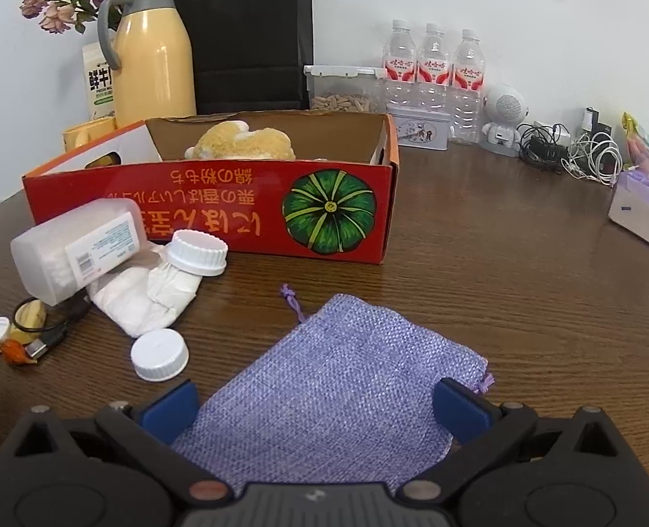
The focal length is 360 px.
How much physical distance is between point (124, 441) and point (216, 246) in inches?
6.73

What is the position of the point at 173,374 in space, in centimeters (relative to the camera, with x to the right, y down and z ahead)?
(-7.3, 5.2, 15.8)

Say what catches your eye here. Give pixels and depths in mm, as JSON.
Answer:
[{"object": "white cloth", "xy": [140, 297], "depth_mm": 196}, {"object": "red cardboard box", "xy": [219, 204], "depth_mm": 235}, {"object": "white jar lid", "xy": [197, 253], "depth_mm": 213}, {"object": "frosted plastic container", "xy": [72, 251], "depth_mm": 176}, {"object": "yellow plush toy", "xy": [243, 143], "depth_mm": 283}, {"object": "purple cloth pouch", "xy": [336, 385], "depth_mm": 154}]

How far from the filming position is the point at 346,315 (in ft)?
0.614

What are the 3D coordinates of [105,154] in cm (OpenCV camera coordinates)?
(-25.3, -13.4, 35.6)

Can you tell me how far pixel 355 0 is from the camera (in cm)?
55.2

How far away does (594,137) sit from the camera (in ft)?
1.739

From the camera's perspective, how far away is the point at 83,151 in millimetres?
323

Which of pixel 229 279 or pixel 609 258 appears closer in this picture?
pixel 229 279

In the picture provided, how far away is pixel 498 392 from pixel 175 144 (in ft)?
1.531

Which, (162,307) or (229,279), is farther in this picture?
(229,279)

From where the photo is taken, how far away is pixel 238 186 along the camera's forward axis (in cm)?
22.6

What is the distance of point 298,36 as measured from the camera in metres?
0.510

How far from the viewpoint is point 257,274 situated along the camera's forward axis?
23.5 centimetres

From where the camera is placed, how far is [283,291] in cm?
21.8

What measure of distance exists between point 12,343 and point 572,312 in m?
0.361

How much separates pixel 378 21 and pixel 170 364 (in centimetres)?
67.7

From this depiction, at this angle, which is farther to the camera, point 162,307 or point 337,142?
point 337,142
